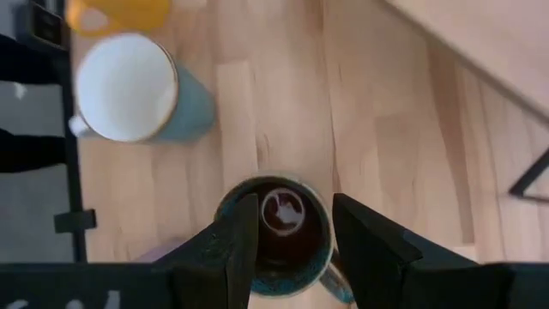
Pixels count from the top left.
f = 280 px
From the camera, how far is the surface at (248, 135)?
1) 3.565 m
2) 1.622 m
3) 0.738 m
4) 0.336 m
4

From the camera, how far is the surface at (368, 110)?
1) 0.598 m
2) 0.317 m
2

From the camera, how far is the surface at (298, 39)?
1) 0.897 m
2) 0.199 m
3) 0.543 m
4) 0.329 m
4

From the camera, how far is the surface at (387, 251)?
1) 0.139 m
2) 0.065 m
2

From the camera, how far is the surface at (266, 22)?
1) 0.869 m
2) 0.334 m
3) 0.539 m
2

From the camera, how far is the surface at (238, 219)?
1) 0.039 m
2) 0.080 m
2

